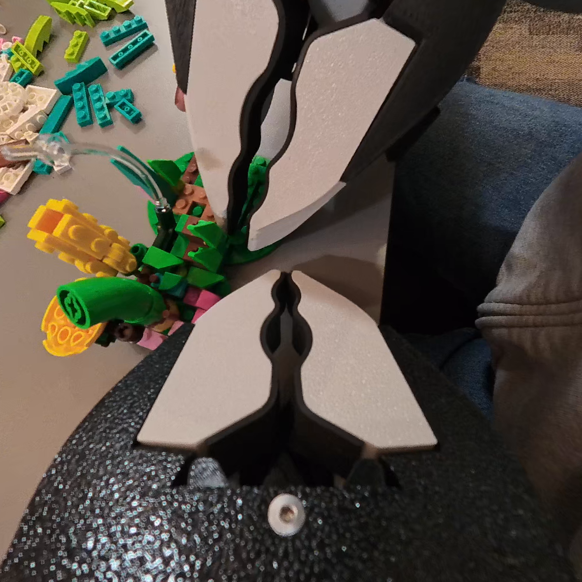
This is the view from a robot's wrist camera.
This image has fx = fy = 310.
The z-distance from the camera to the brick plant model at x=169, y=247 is 13.6 centimeters.
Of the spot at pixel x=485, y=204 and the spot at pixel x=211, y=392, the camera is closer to the spot at pixel x=211, y=392.
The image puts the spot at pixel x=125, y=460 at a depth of 5.9 centimeters.
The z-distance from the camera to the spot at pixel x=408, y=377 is 7.9 centimeters.
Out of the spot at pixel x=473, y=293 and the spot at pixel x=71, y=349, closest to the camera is the spot at pixel x=71, y=349.
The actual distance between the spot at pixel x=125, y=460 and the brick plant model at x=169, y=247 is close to 9.5 centimeters.
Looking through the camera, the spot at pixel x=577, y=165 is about 19.0 centimeters away.
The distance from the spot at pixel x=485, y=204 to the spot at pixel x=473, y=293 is 8.6 centimeters.
